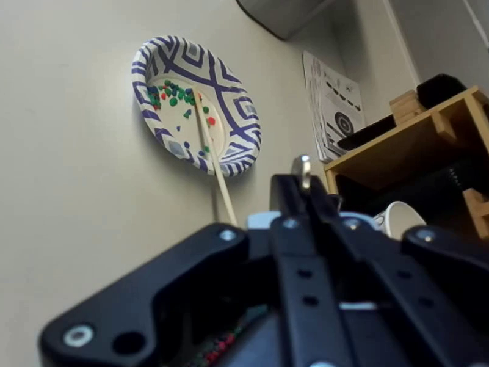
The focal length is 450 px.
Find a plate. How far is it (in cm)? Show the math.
Position in the image: (173, 64)
Edges: (142, 45), (248, 167)
Apparent size = √((248 − 142)² + (167 − 45)²) = 162 px
Physical size ≈ 14.5 cm
Depth = focal length × physical size / apparent size = 450 × 14.5 / 162 = 40.3 cm
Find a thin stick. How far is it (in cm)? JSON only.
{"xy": [199, 107], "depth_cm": 45.0}
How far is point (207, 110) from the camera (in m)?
0.464
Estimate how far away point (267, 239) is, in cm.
12.7
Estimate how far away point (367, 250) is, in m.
0.114
